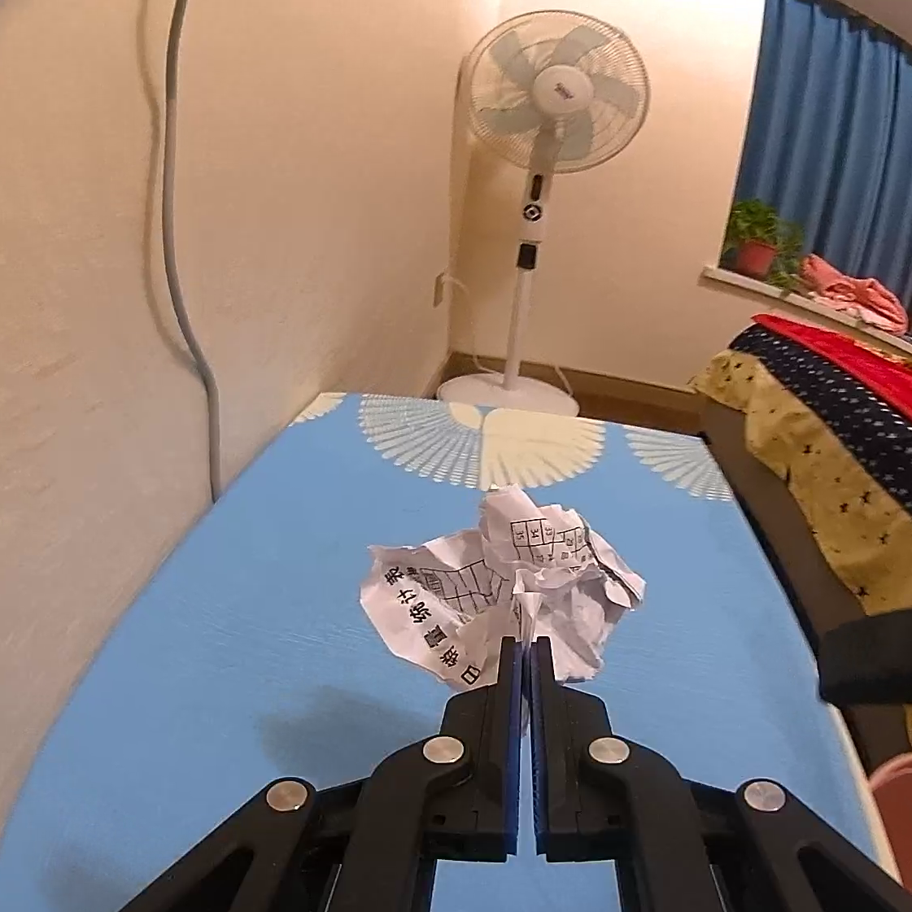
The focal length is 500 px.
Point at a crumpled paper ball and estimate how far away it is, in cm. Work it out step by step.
Pixel: (507, 586)
Endpoints: (416, 545), (604, 646)
Span in the image = sqrt((604 - 416)**2 + (646 - 545)**2) = 213 px
True span ~ 6.8 cm
Depth = focal length * true span / span in the image = 500 * 6.8 / 213 = 16.0 cm
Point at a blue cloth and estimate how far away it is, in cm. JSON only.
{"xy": [201, 647], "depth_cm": 24.3}
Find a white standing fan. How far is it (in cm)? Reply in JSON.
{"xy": [554, 101], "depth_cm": 79.1}
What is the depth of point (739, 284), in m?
1.344
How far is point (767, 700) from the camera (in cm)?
27.9
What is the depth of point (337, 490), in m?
0.395
